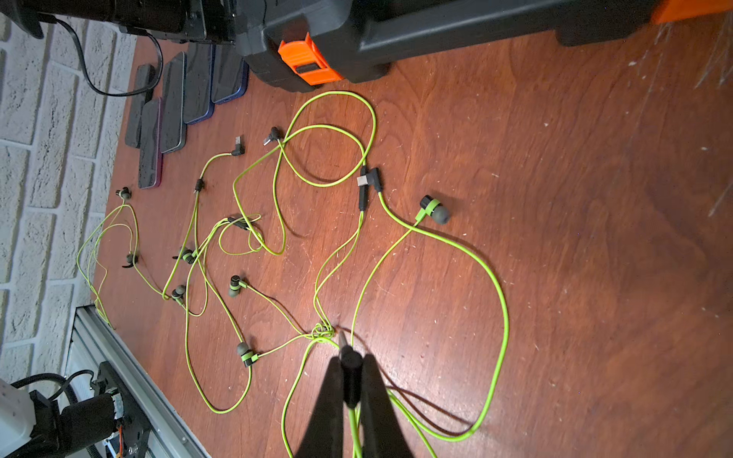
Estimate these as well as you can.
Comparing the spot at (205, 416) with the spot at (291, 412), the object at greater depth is the spot at (205, 416).
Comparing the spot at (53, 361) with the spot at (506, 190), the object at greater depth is the spot at (53, 361).
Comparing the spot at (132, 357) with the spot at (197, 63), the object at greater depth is the spot at (132, 357).
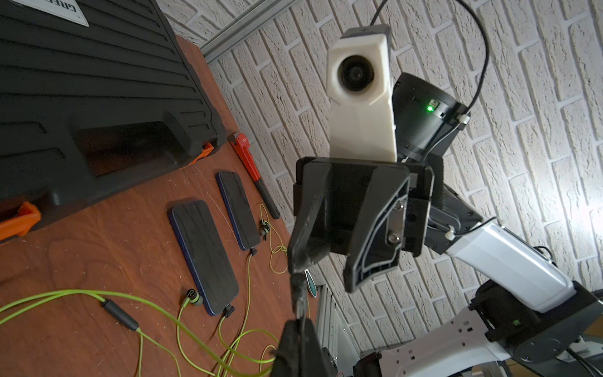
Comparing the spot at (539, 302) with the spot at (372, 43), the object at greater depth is the spot at (539, 302).
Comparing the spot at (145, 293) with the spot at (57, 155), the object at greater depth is the spot at (145, 293).
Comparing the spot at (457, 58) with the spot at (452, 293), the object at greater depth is the spot at (452, 293).
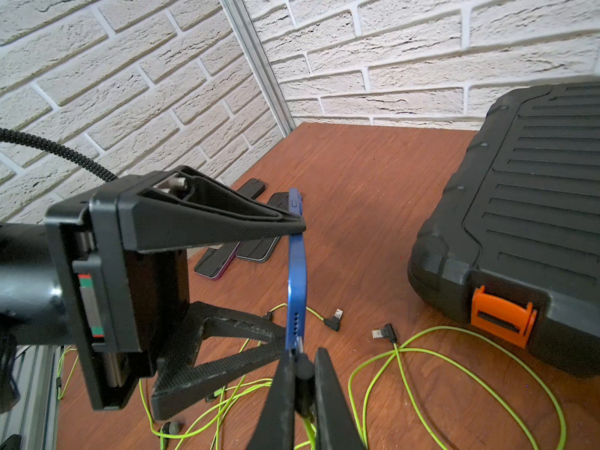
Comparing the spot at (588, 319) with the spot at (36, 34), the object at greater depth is the spot at (36, 34).
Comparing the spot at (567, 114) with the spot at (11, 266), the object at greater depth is the spot at (567, 114).
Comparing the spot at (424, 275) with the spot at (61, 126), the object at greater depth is the spot at (61, 126).
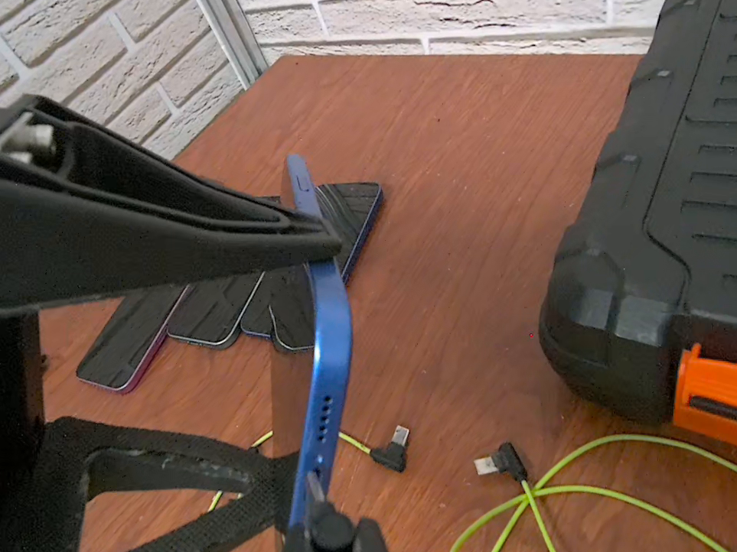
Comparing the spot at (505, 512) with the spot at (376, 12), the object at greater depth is the spot at (376, 12).
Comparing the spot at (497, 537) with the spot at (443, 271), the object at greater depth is the spot at (443, 271).
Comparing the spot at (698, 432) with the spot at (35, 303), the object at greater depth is the spot at (698, 432).
